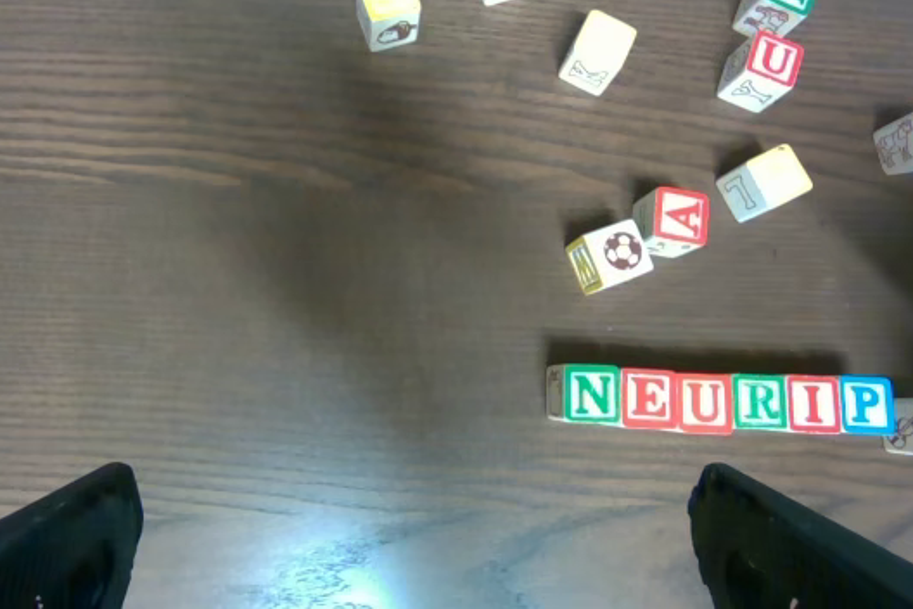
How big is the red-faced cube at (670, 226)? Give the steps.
True span ≈ 3.8 cm
Edges: (670, 187), (670, 256)
Span in pixels = 256 - 187 = 69 px
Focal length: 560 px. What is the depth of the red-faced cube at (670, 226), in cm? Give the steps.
Distance from the camera = focal length × true span / span in pixels = 560 × 3.8 / 69 = 30.8 cm
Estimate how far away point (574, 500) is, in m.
0.305
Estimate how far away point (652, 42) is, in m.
0.356
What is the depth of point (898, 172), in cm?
34.7
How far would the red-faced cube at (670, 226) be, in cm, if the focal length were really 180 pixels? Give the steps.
Distance from the camera = focal length × true span / span in pixels = 180 × 3.8 / 69 = 9.9 cm
